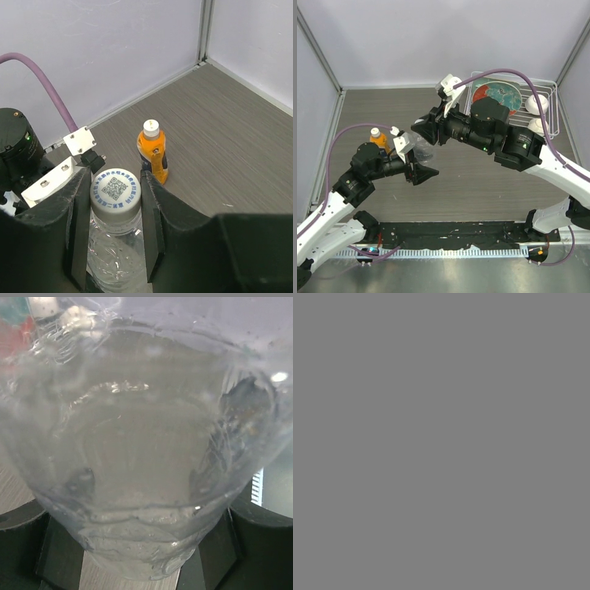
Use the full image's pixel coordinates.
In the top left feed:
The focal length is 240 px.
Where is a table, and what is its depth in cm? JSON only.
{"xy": [242, 134], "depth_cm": 66.6}
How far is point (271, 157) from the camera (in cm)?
61.3
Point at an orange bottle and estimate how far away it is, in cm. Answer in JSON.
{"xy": [153, 155], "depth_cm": 48.9}
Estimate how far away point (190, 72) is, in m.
0.850
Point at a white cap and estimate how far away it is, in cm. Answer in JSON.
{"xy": [116, 190], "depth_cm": 12.6}
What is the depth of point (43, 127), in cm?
76.8
